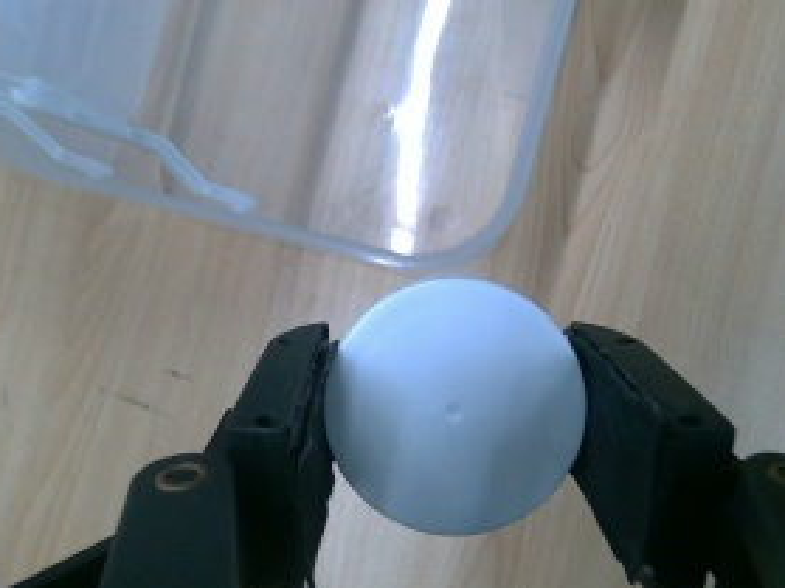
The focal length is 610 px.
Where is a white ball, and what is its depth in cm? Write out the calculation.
Position in the image: (454, 406)
Edge pixels: (324, 406), (583, 406)
Span in pixels = 583 - 324 = 259 px
Actual span ≈ 3.8 cm
Distance from the camera = focal length * actual span / span in pixels = 610 * 3.8 / 259 = 8.9 cm
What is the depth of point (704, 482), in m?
0.071
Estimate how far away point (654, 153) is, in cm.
27.0
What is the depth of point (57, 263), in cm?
31.9
